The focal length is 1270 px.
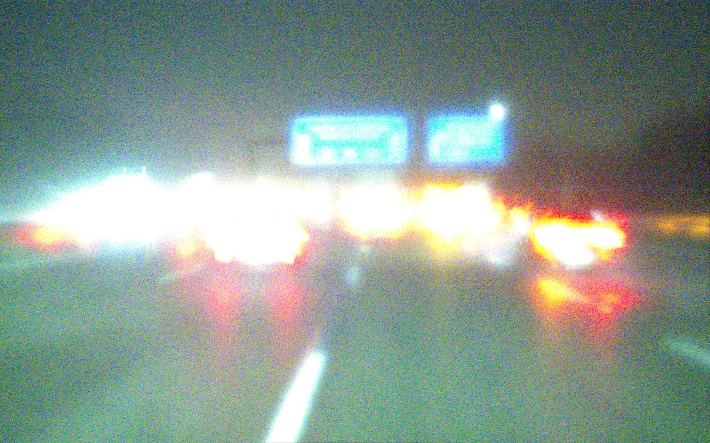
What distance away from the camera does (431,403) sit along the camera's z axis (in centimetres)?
957

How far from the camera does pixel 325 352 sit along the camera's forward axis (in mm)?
12319

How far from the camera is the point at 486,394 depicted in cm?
985

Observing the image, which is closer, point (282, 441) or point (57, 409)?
point (282, 441)

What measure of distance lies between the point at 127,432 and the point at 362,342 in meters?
5.49

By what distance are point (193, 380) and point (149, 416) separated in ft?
5.72

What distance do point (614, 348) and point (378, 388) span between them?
3.98 metres

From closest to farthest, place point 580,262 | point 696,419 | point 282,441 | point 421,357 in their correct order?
point 282,441 < point 696,419 < point 421,357 < point 580,262

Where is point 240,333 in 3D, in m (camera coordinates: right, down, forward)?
(-1.30, 1.35, 14.68)

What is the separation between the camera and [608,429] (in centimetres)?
840

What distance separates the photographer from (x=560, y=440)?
8.06 m

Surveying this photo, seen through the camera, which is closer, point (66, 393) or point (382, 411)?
point (382, 411)

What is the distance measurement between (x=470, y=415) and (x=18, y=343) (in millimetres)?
5906

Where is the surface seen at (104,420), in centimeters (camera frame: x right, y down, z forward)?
(-170, 139, 867)

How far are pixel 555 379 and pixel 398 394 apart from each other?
1744 millimetres

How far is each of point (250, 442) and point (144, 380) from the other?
274 cm

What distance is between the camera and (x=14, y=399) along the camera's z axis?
379 inches

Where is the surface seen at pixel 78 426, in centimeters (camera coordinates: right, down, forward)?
(-182, 139, 841)

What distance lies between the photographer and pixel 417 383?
1030cm

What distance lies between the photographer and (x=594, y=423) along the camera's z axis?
8.78m

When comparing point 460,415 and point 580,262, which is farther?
point 580,262

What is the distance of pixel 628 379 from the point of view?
423 inches

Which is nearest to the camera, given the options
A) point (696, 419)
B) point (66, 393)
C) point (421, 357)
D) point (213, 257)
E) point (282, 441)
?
point (282, 441)
